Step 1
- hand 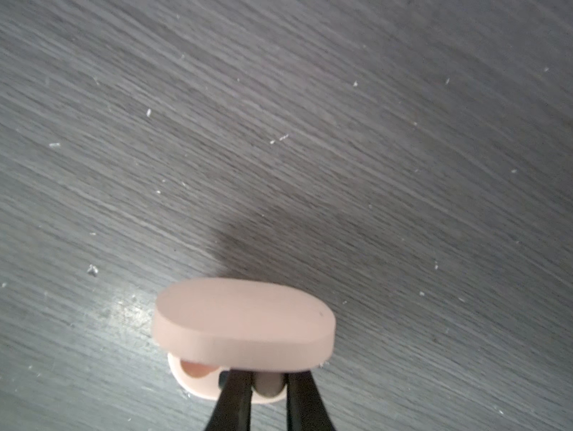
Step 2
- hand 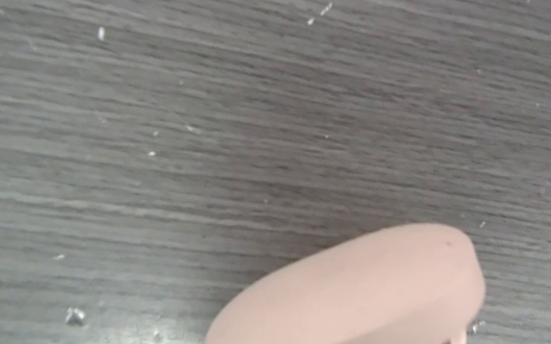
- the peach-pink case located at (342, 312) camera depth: 7.6 centimeters.
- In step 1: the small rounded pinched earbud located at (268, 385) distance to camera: 8.6 centimeters.
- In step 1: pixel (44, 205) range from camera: 10.0 centimeters.
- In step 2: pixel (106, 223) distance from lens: 12.3 centimeters.
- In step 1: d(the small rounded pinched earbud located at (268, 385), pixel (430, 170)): 11.4 centimeters.
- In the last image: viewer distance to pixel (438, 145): 11.8 centimeters.
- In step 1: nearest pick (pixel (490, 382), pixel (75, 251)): Pixel (75, 251).
